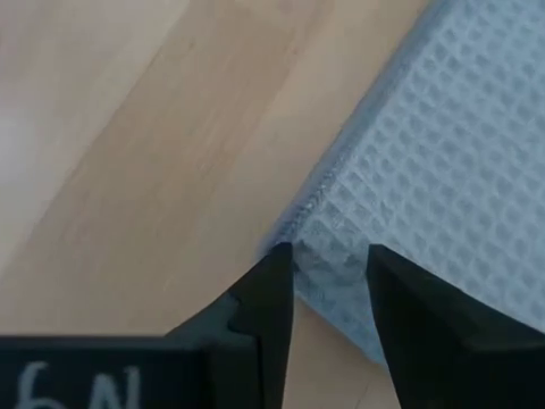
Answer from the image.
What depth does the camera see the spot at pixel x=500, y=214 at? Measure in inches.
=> 5 inches
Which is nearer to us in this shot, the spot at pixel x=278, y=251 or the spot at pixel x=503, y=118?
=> the spot at pixel x=278, y=251
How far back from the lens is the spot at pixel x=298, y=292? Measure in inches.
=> 5 inches
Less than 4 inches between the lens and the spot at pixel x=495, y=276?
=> nope
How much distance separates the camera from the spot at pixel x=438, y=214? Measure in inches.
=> 5 inches
